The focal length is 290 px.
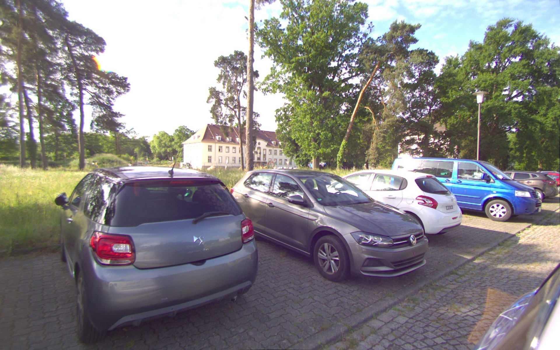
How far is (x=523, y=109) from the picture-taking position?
46.0 m

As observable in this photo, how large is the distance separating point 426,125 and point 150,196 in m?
50.3

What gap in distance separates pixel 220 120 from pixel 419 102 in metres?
33.6

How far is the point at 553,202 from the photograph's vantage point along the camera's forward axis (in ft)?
47.6

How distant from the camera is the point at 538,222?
8.96 metres

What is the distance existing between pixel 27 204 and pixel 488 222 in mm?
12712

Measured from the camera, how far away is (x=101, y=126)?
3927 centimetres

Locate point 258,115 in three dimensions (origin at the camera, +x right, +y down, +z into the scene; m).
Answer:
(-3.21, -9.84, 53.10)

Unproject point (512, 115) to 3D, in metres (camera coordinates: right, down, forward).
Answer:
(36.43, -8.38, 44.73)

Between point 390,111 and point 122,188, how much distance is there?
134ft

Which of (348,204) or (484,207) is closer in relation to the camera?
(348,204)

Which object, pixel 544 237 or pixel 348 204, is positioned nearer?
pixel 348 204

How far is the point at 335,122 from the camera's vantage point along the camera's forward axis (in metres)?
43.8

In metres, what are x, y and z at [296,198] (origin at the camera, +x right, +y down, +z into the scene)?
(0.32, 0.40, 4.47)

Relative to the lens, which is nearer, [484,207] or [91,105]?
[484,207]

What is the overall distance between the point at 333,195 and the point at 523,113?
5475 cm

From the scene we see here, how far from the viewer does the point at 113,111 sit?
134 ft

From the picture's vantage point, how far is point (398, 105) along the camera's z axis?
37.9 metres

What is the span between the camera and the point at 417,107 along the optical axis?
50.8 metres

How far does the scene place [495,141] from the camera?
157 ft

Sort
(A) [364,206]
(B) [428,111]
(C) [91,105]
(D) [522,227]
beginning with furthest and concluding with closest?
(B) [428,111] > (C) [91,105] > (D) [522,227] > (A) [364,206]

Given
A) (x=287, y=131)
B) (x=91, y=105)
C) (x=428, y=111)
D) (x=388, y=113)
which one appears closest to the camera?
(x=388, y=113)

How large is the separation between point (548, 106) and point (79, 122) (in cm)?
6816
